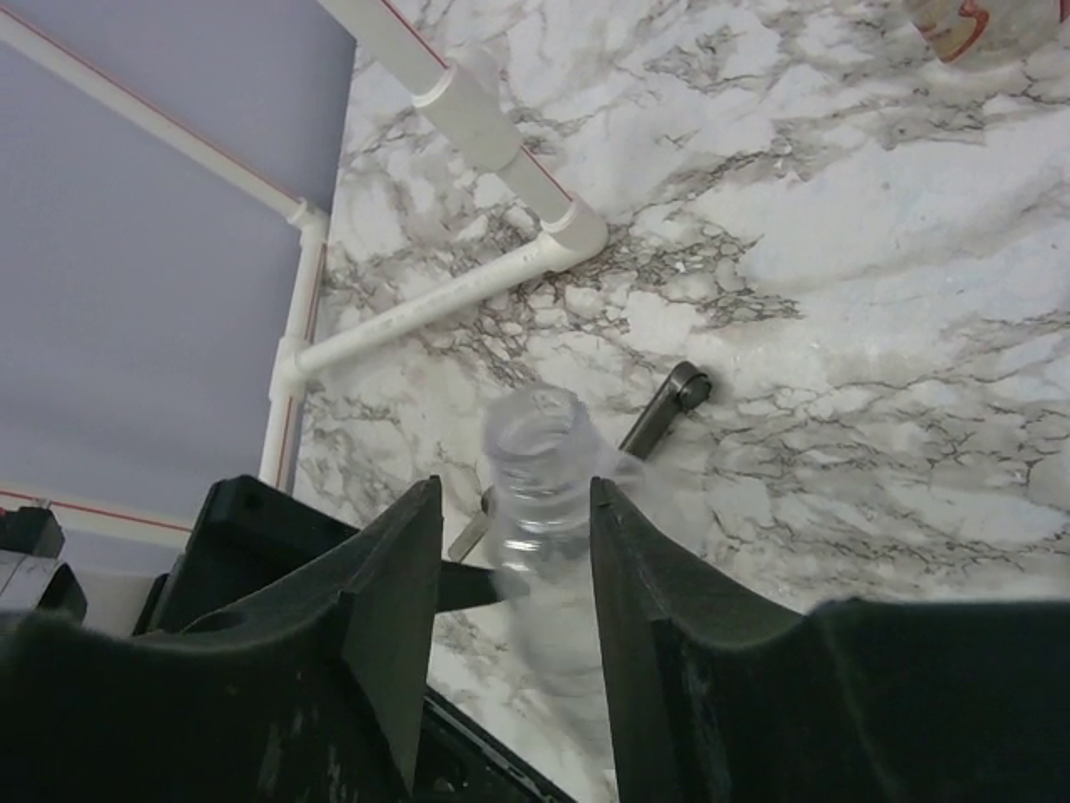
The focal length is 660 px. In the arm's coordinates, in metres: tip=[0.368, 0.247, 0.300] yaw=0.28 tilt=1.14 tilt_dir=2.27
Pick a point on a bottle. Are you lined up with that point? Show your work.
Bottle: pixel (975, 34)
Where the gripper would land if lowered straight down: (874, 479)
Gap right in the picture: about 0.068 m
Gap up in the picture: about 0.214 m
Picture right, in the arm's axes = (cos(yaw), sin(yaw)) = (cos(0.28), sin(0.28)) = (0.961, 0.276)
Picture up, in the arm's axes = (-sin(yaw), cos(yaw)) = (-0.276, 0.961)
Move = gap right * picture right + gap up * picture up = 0.068 * (0.961, 0.276) + 0.214 * (-0.276, 0.961) = (0.006, 0.224) m
Target = tip + move = (0.368, 0.247) + (0.006, 0.224) = (0.374, 0.471) m
Distance to move = sqrt(0.006^2 + 0.224^2) = 0.224 m
Lined up (within 0.02 m)? 0.224 >= 0.02, so no
